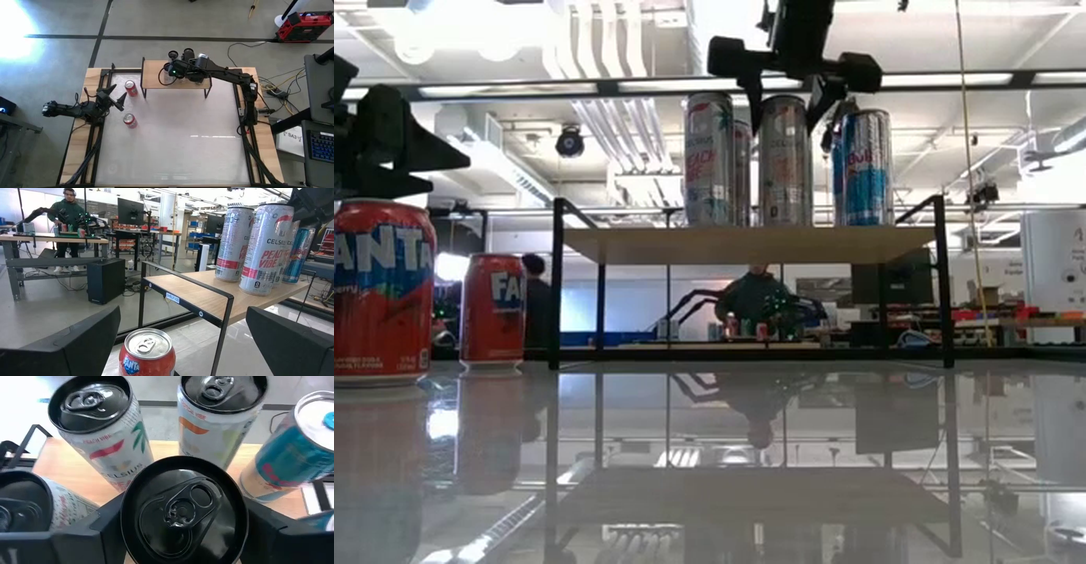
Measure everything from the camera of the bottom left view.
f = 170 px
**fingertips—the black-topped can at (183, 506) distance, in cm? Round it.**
About 3 cm straight-line.

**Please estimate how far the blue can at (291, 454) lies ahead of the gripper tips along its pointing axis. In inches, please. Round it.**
Around 1 in to go.

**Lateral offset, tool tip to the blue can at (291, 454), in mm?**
Around 82 mm right.

